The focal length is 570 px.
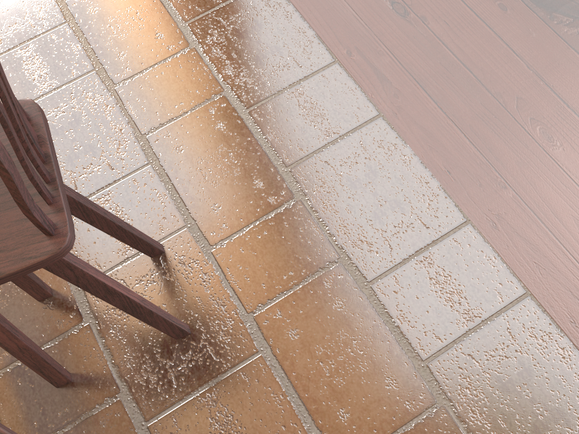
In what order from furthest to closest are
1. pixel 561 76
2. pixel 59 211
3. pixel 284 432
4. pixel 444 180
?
pixel 561 76, pixel 444 180, pixel 284 432, pixel 59 211

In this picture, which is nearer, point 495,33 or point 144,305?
point 144,305

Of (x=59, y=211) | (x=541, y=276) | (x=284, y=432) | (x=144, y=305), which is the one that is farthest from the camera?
(x=541, y=276)

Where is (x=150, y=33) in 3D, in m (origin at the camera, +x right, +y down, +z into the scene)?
(-0.57, -0.76, 2.38)

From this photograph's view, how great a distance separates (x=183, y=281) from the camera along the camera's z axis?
1923 mm

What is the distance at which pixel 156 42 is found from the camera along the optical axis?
2.35 metres

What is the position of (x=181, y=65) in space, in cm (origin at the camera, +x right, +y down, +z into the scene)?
(-43, -60, 229)

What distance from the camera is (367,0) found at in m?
2.35

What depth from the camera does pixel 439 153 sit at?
6.67 feet

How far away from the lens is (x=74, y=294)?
194 cm

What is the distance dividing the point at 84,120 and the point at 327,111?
3.07ft

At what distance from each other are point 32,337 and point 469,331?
4.63 ft

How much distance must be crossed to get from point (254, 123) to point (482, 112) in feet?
2.77

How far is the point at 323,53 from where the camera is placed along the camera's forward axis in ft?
7.41

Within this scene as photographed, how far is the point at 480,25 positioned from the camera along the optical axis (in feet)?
7.38

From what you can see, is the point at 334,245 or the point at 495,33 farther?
the point at 495,33

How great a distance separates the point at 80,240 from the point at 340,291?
0.93 metres

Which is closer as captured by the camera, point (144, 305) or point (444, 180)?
point (144, 305)

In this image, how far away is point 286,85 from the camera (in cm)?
221

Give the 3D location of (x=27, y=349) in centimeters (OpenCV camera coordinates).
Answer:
(-69, 35, 152)

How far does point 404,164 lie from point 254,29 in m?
0.86

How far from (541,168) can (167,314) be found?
1.35 metres

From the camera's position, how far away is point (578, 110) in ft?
6.75
